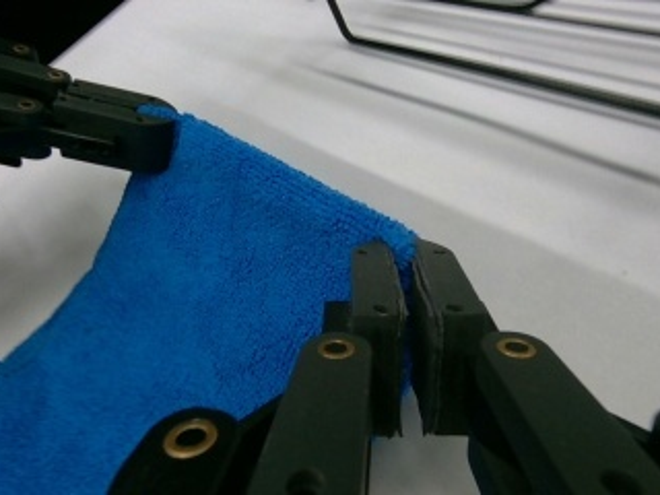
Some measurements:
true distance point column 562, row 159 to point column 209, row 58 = 9.5 in
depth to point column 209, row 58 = 12.0 in
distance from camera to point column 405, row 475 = 4.9 in
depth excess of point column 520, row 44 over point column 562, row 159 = 1.5 in
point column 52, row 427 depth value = 6.9 in
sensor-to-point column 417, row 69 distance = 8.4 in
